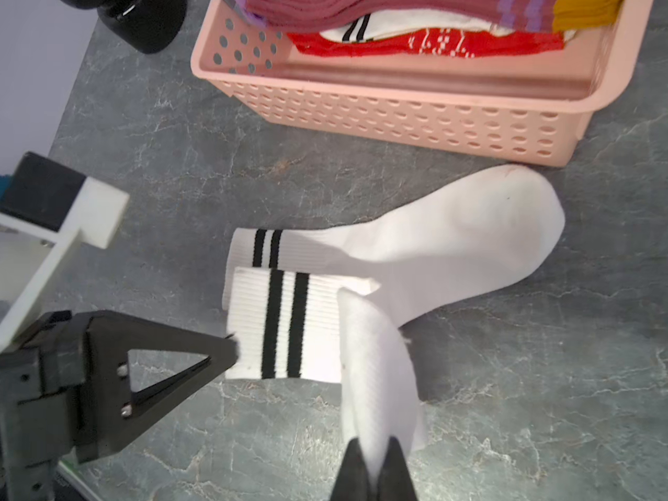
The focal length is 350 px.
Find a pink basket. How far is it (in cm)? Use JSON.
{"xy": [506, 107], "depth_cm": 17.7}
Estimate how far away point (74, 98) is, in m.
0.491
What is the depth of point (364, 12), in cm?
28.8
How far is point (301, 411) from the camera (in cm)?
27.9
